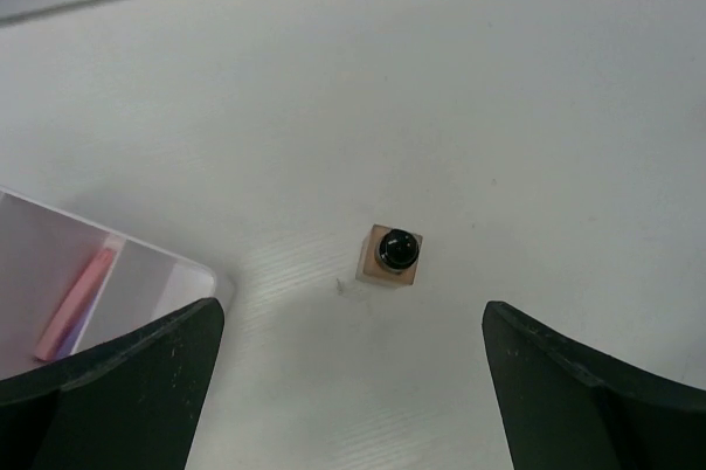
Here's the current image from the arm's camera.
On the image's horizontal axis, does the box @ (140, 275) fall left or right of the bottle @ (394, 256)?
Left.

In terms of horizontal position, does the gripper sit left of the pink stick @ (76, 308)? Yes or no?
No.

